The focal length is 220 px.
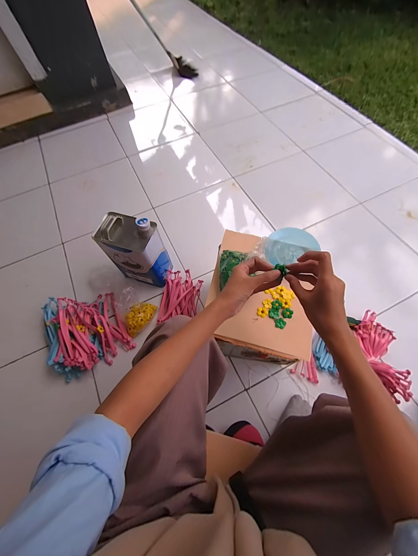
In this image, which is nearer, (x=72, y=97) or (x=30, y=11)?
(x=30, y=11)

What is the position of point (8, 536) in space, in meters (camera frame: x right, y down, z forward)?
(-0.141, 0.182, 0.155)

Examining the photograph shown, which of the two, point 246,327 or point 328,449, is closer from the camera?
point 328,449

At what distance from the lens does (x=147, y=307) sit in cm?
71.7

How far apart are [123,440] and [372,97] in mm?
2300

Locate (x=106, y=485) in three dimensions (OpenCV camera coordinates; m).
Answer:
(-0.098, 0.198, 0.211)

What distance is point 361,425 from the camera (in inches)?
10.60

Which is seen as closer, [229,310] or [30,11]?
[229,310]

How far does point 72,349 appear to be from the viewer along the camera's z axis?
0.631 metres

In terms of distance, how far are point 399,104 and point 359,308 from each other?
168.7 centimetres

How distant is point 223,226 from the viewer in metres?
0.999

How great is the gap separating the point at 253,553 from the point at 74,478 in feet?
0.543

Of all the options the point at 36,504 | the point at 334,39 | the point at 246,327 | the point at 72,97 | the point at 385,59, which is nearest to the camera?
the point at 36,504

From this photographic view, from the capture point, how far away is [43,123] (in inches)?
45.45

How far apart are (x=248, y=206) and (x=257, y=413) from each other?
2.548ft

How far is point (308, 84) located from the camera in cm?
132.4

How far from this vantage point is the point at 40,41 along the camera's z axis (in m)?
0.970

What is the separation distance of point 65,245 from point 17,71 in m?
1.045

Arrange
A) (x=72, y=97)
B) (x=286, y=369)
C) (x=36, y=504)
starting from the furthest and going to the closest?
(x=72, y=97) → (x=286, y=369) → (x=36, y=504)

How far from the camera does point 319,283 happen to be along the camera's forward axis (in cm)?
30.9

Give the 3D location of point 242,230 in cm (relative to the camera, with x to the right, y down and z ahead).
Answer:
(15.3, -21.4, 99.0)

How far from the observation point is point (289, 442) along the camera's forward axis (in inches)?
14.57

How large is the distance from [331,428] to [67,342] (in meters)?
0.662
